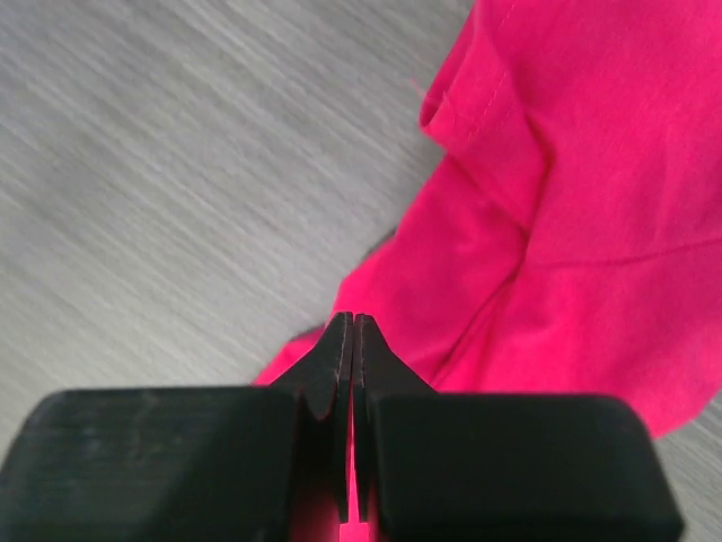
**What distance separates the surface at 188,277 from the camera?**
21.4 centimetres

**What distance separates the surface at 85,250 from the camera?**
22.2 centimetres

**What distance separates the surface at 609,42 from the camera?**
14.3 centimetres

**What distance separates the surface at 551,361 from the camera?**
17.0 centimetres

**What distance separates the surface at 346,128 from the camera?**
17.9 centimetres

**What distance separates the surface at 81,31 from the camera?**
18.9 centimetres

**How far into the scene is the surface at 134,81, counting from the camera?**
19.1 centimetres

